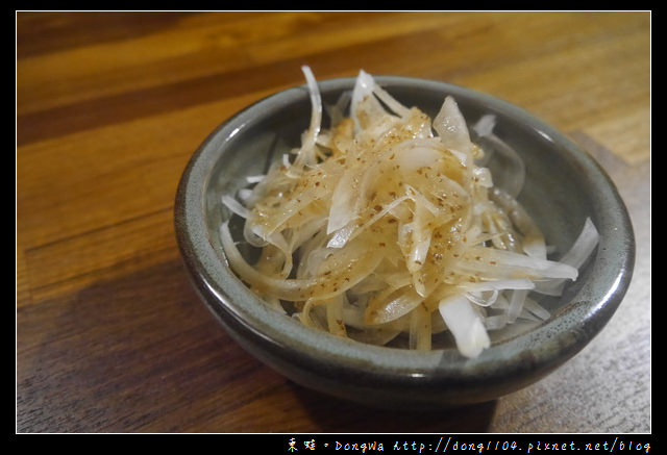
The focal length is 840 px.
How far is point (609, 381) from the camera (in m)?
0.220
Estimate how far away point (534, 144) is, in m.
0.235
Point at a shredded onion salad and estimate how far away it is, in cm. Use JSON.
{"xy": [395, 229], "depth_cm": 20.6}
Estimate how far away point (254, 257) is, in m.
0.226
